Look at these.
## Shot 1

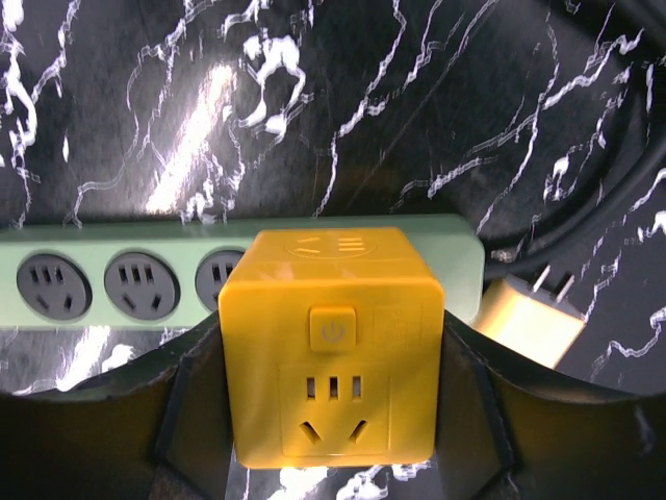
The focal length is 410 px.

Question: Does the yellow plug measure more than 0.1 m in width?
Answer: No

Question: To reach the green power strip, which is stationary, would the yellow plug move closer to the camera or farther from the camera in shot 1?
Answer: farther

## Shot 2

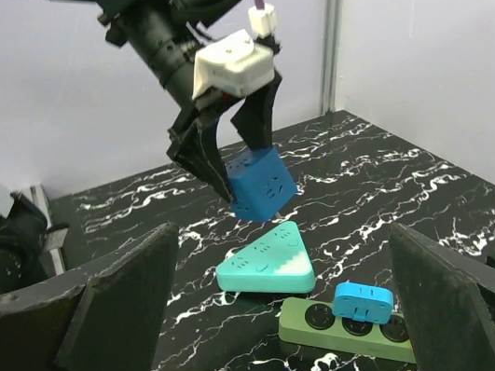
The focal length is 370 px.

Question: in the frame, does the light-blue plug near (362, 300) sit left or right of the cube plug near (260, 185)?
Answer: right

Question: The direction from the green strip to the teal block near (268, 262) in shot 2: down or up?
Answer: up

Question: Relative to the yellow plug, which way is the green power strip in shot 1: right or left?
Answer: right

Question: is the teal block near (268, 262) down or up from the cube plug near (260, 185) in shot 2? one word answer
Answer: down

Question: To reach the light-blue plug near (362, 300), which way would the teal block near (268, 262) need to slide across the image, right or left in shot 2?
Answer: right

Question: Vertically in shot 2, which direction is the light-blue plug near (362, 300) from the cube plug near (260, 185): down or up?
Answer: down

